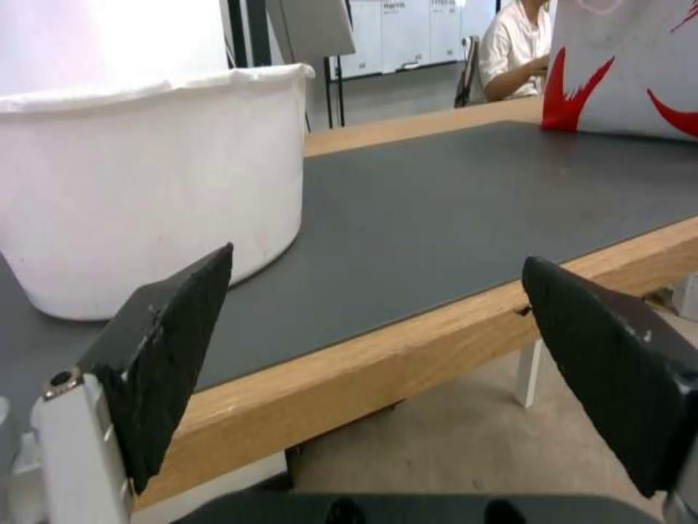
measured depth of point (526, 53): 203.5 centimeters
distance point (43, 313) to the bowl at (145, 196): 11.7 centimeters
